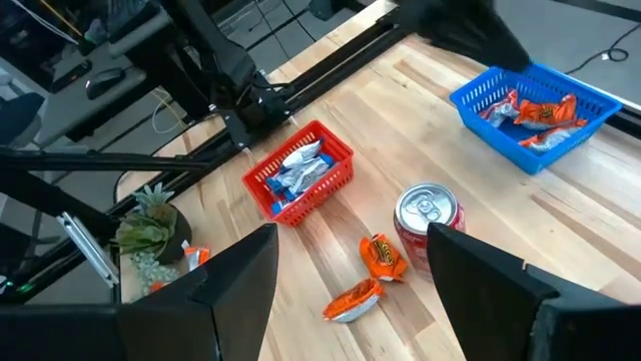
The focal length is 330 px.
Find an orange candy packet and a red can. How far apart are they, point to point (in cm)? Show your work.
Orange candy packet: at (386, 264), depth ~ 38.4 cm
Red can: at (428, 205), depth ~ 29.9 cm
Gap in the image plane ~ 8.0 cm
Depth gap = 38.4 - 29.9 = 8.5 cm
Distance = sqrt(gap in the image plane**2 + depth gap**2) = sqrt(8.0**2 + 8.5**2) = 11.7 cm
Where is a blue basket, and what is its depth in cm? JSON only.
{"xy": [542, 85], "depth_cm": 42.9}
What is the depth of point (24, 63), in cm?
277.6
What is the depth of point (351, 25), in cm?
76.2
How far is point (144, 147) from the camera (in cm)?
252.3
